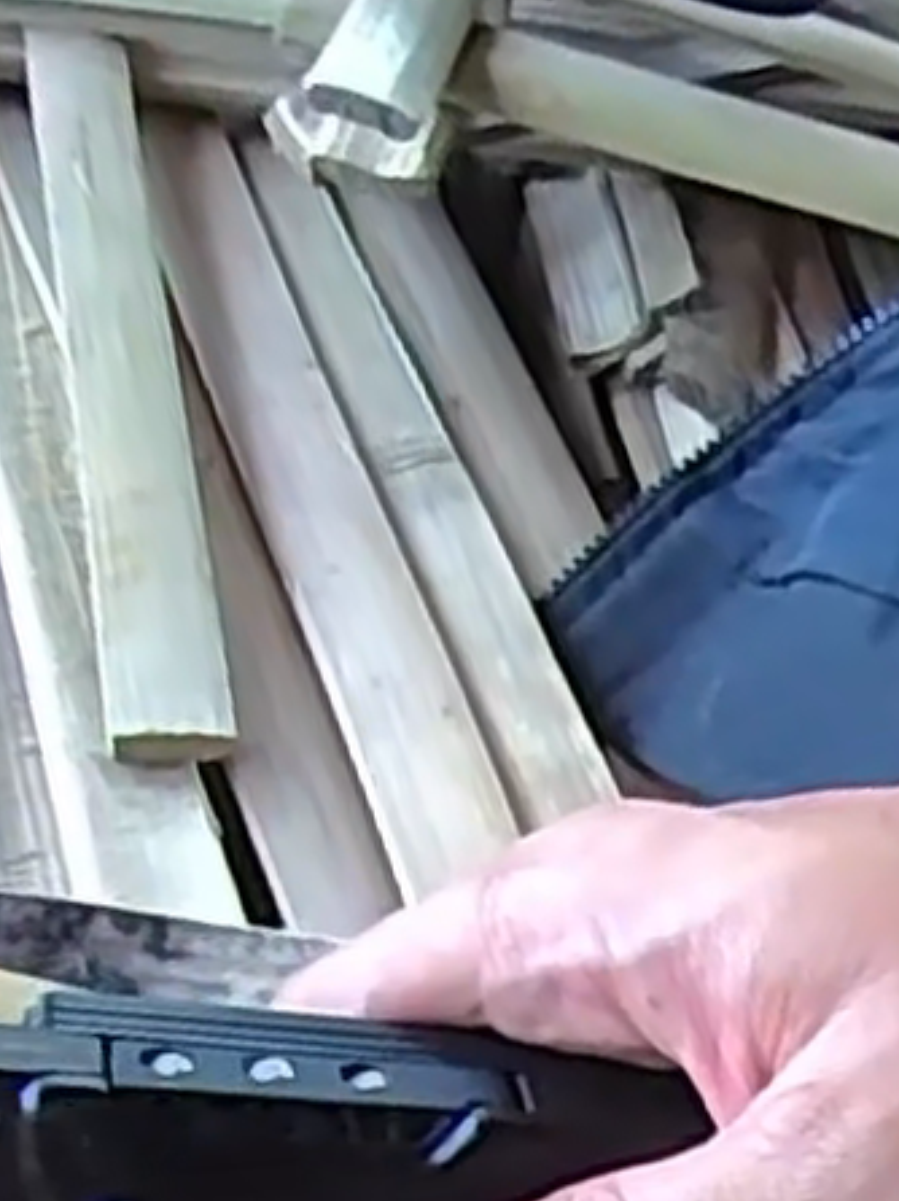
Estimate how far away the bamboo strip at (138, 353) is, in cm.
41.4
